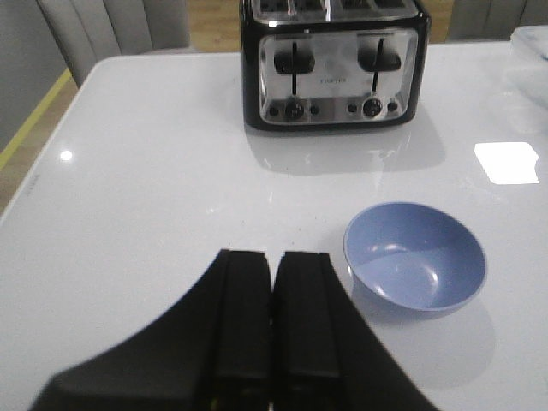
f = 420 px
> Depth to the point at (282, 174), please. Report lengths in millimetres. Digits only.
587
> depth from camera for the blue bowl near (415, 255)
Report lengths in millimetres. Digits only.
467
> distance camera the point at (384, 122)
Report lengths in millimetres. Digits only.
634
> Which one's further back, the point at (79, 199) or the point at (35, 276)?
point at (79, 199)
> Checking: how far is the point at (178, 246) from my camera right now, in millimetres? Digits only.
498
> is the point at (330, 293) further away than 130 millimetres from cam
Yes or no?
No.
